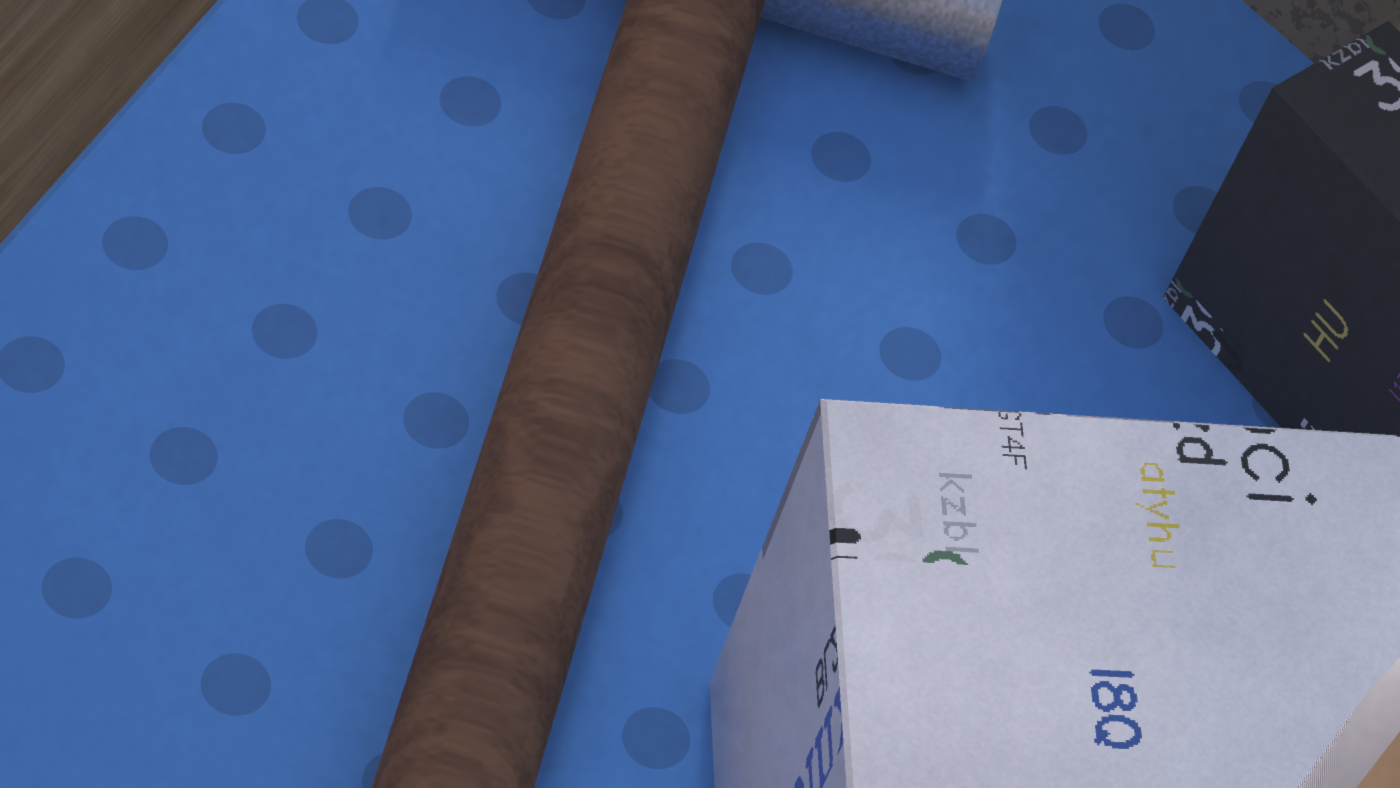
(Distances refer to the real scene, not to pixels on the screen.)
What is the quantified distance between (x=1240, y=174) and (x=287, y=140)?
17.3 cm

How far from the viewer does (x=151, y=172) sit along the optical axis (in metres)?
0.629

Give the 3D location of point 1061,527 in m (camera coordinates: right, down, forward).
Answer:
(0.053, 0.020, 0.512)

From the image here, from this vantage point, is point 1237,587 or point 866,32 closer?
point 1237,587

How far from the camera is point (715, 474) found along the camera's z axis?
0.616 meters

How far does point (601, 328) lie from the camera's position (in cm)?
59.8

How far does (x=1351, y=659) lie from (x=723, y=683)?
116 mm

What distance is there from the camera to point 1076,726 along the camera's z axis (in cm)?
49.4

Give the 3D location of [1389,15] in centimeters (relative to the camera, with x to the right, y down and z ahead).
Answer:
(13.3, -7.3, 67.0)

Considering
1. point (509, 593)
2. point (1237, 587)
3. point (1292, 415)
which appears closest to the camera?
point (1237, 587)

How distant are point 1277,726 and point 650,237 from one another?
16.2 centimetres

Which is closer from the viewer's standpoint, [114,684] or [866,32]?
[114,684]

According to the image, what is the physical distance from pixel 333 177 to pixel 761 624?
137 millimetres

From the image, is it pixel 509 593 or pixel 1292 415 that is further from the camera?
pixel 1292 415

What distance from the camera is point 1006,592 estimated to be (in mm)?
504

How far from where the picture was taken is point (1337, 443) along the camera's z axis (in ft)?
1.735

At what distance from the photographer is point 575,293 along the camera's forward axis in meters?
0.602

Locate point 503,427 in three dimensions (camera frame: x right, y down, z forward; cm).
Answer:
(-3.3, 0.6, 58.9)

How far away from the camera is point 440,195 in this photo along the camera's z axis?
2.092 ft

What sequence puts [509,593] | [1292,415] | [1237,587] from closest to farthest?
1. [1237,587]
2. [509,593]
3. [1292,415]

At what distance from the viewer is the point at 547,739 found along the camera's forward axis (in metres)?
0.567

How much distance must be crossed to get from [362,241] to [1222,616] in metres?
0.192

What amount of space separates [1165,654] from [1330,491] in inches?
1.63
